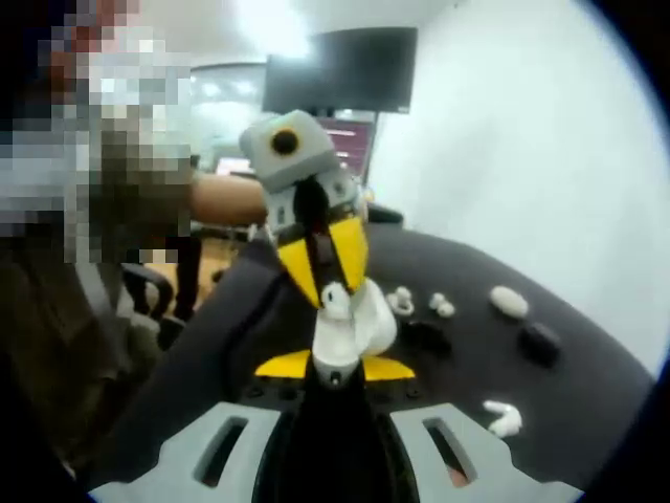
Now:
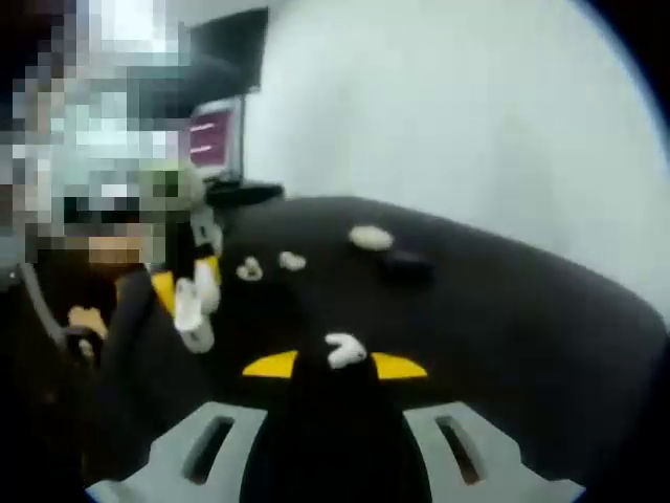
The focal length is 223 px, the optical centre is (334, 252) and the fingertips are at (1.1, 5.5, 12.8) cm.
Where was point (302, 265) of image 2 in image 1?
[451, 313]
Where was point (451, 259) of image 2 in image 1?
[578, 346]
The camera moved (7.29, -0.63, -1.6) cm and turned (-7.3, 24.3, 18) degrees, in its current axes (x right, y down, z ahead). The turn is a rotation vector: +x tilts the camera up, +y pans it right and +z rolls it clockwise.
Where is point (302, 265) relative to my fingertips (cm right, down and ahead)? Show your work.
In image 1: (451, 313)
Lens distortion: too large to triangulate
Depth ≈ 25.2 cm
Right of the camera ≈ -3.7 cm
Down from the camera ≈ 1.6 cm
From the fingertips = (right, down, depth) − fingertips = (-3.7, 1.6, 25.2) − (1.1, 5.5, 12.8) = (-4.8, -3.9, 12.4) cm
Between the fingers? no
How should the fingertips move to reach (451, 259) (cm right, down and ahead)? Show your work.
In image 1: (578, 346)
Lens distortion: too large to triangulate
Depth ≈ 28.3 cm
Right of the camera ≈ 16.5 cm
Down from the camera ≈ 1.0 cm
From the fingertips = (right, down, depth) − fingertips = (16.5, 1.0, 28.3) − (1.1, 5.5, 12.8) = (15.4, -4.5, 15.5) cm
Between the fingers? no
